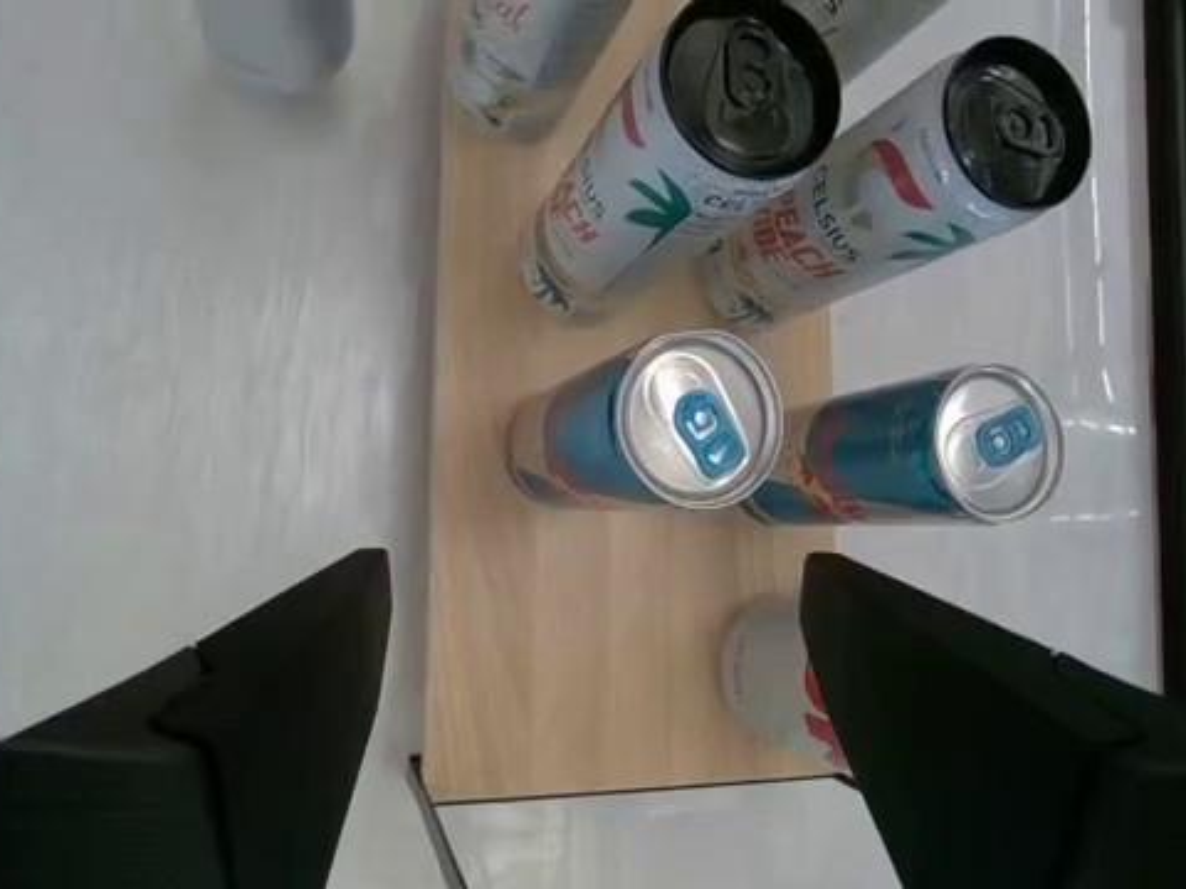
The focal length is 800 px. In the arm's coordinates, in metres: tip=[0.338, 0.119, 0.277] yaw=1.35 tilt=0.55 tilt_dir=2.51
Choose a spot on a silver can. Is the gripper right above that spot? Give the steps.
Silver can: at (534, 40)
Where the gripper would land: (420, 570)
Error right in the image ≈ 0.035 m
Error up in the image ≈ 0.207 m
Image right, in the arm's axes = (cos(yaw), sin(yaw)) = (cos(1.35), sin(1.35)) = (0.219, 0.976)
Image up, in the arm's axes = (-sin(yaw), cos(yaw)) = (-0.976, 0.219)
Move = error right × image right + error up × image up = 0.035 × (0.219, 0.976) + 0.207 × (-0.976, 0.219) = (-0.194, 0.079) m
Target = tip + move = (0.338, 0.119) + (-0.194, 0.079) = (0.144, 0.198) m
Distance to move = √((-0.194)² + 0.079²) = 0.209 m
Lined up (within 0.02 m)? 0.209 ≥ 0.02, so no
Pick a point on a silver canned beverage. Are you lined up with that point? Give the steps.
Silver canned beverage: at (651, 433)
Where the gripper would land: (420, 570)
Error right in the image ≈ 0.049 m
Error up in the image ≈ 0.040 m
Image right, in the arm's axes = (cos(yaw), sin(yaw)) = (cos(1.35), sin(1.35)) = (0.219, 0.976)
Image up, in the arm's axes = (-sin(yaw), cos(yaw)) = (-0.976, 0.219)
Move = error right × image right + error up × image up = 0.049 × (0.219, 0.976) + 0.040 × (-0.976, 0.219) = (-0.028, 0.057) m
Target = tip + move = (0.338, 0.119) + (-0.028, 0.057) = (0.310, 0.176) m
Distance to move = √((-0.028)² + 0.057²) = 0.064 m
Lined up (within 0.02 m)? 0.064 ≥ 0.02, so no
